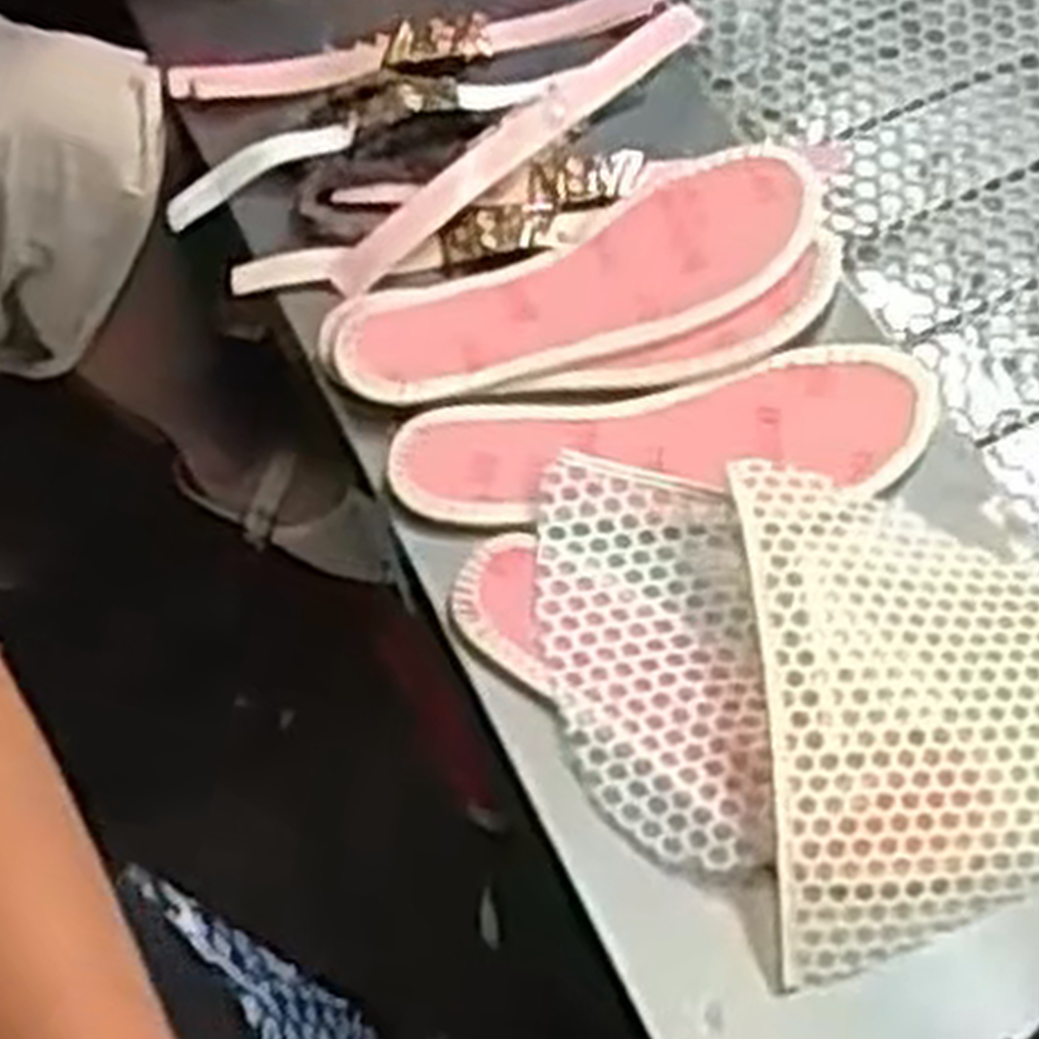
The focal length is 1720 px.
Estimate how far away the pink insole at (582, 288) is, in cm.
81.7
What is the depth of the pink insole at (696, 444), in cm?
77.3
